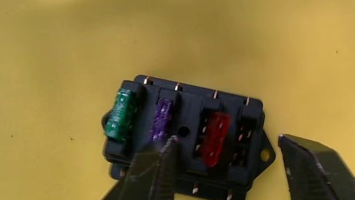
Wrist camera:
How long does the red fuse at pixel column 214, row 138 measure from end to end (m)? 0.022
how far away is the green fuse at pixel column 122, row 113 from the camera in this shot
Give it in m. 0.110
